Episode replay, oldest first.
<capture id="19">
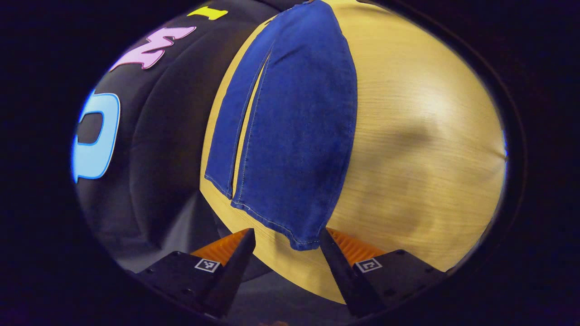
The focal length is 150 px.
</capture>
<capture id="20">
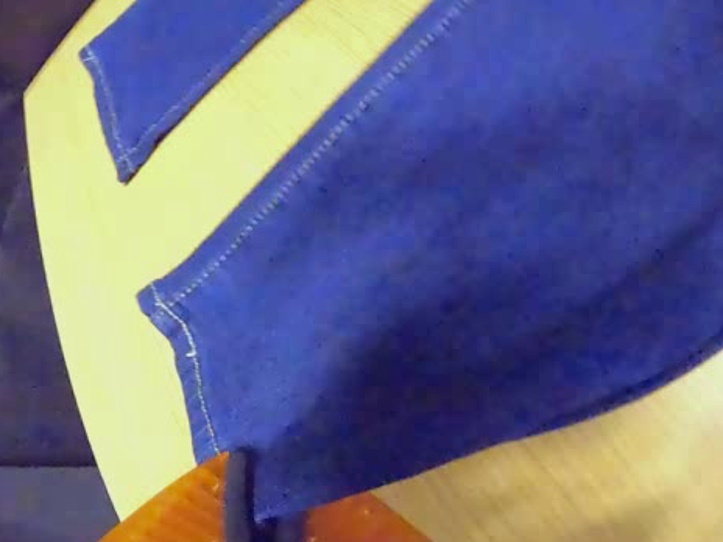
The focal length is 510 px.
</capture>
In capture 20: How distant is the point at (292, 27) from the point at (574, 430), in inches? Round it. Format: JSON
{"answer_in": 9}
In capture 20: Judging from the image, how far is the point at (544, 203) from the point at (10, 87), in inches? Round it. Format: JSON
{"answer_in": 20}
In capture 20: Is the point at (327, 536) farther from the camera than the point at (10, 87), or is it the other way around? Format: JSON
{"answer": "point at (10, 87)"}
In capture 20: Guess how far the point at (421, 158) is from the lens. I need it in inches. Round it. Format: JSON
{"answer_in": 7}
